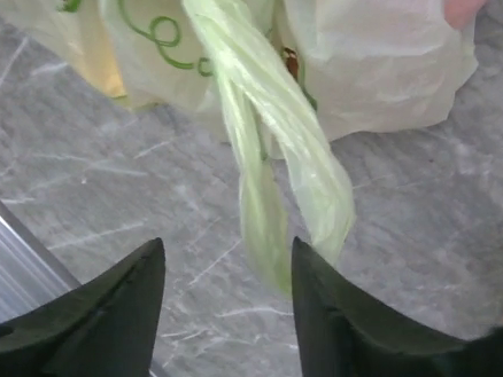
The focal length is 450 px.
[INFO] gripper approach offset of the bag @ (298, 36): 6 centimeters.
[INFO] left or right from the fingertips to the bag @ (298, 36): Right.
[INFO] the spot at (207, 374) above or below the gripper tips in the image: Below.
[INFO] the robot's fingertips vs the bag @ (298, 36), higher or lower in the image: Lower.
